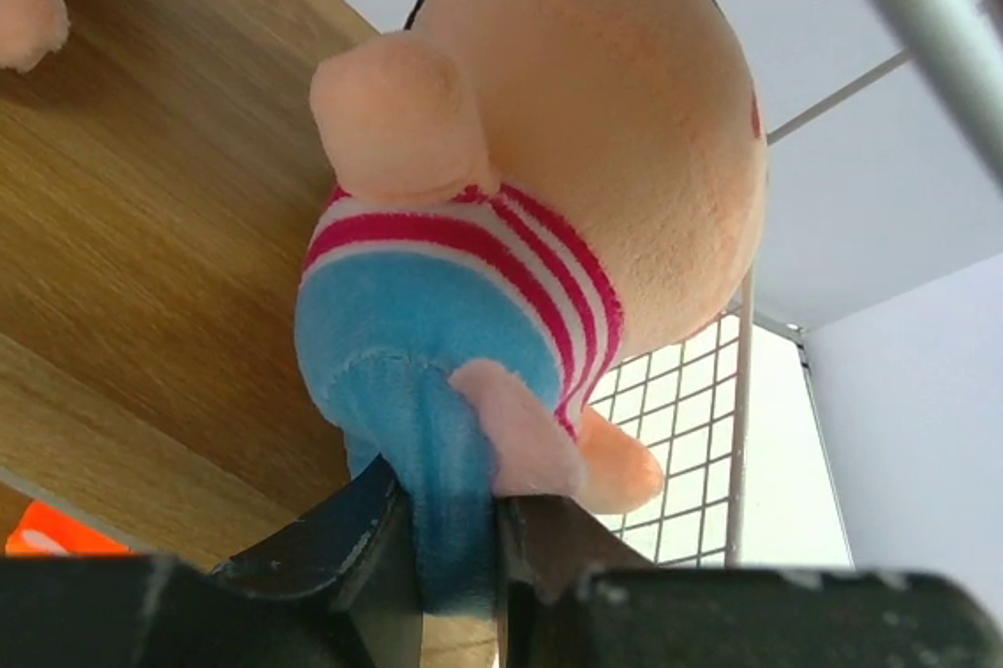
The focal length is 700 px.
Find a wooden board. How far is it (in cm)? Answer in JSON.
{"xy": [129, 192], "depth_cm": 16.4}
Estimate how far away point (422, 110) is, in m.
0.103
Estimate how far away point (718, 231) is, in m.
0.129
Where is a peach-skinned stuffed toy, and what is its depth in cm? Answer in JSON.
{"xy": [549, 148], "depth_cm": 12.1}
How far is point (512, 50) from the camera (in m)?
0.123
